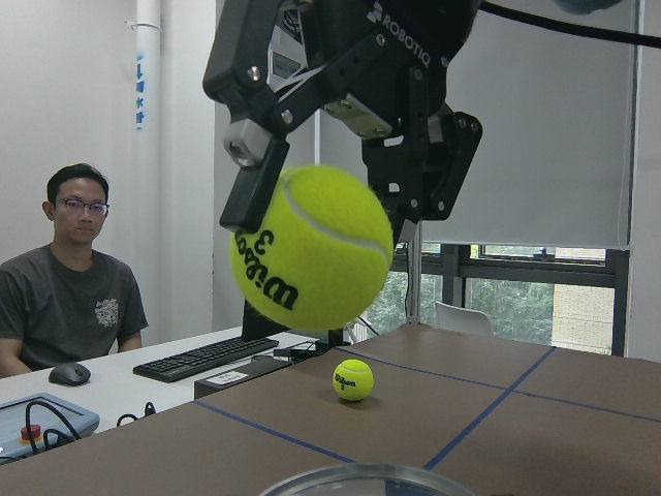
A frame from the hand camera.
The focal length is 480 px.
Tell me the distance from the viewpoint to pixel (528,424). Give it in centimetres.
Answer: roughly 72.8cm
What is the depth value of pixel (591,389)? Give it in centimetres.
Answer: roughly 89.1cm
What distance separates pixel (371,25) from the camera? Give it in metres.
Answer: roughly 0.198m
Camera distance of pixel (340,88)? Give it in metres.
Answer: roughly 0.191m
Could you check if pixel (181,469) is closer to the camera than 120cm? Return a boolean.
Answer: true
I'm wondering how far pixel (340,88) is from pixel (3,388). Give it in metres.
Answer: roughly 1.243m
